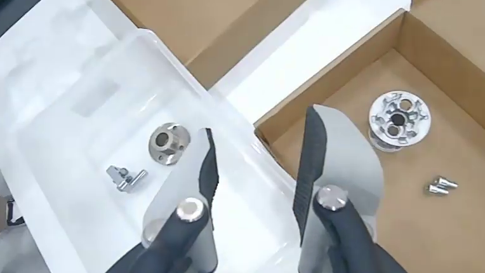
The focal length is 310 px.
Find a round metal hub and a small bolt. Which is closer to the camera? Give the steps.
Round metal hub: pixel (165, 143), depth ≈ 40.2 cm
Small bolt: pixel (442, 183), depth ≈ 31.9 cm
Compare the depths: 31.9 < 40.2
Answer: small bolt
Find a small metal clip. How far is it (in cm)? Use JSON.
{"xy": [124, 178], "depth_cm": 38.1}
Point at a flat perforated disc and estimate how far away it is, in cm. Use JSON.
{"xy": [400, 117], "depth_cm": 30.2}
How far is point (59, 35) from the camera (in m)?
0.496
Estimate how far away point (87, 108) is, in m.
0.372
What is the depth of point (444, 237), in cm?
31.0
